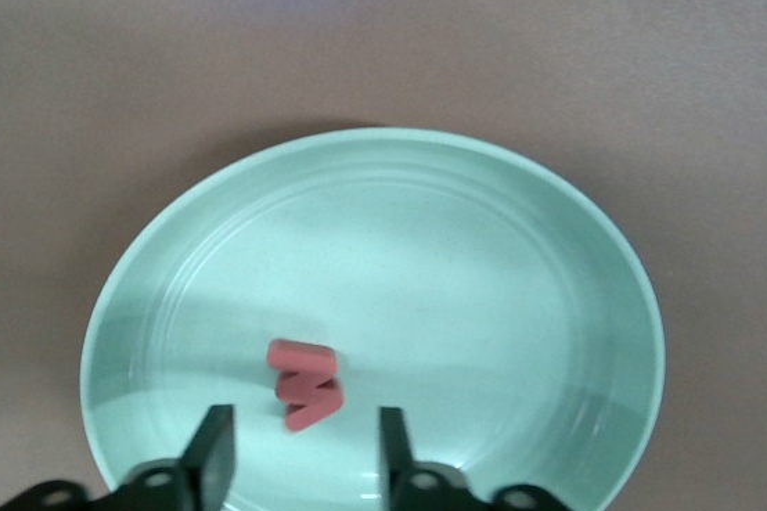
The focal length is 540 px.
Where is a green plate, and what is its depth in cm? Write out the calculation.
Location: (481, 302)
Edges: (82, 408), (648, 285)
Span in the image = √((648 − 82)² + (408 − 285)²) = 579 px
True span ≈ 18.7 cm
Depth = focal length × true span ÷ span in the image = 540 × 18.7 ÷ 579 = 17.4 cm
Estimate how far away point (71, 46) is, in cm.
16.2
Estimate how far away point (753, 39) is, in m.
0.171
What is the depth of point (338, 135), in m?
0.151
